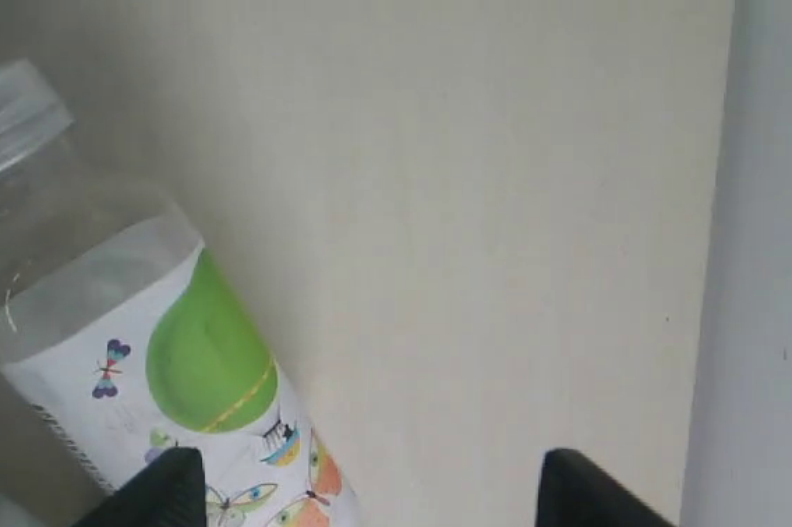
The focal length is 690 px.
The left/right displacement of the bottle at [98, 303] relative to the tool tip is 0.070 m to the left.
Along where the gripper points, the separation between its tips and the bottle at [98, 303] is 0.065 m.
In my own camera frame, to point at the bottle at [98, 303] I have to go up.
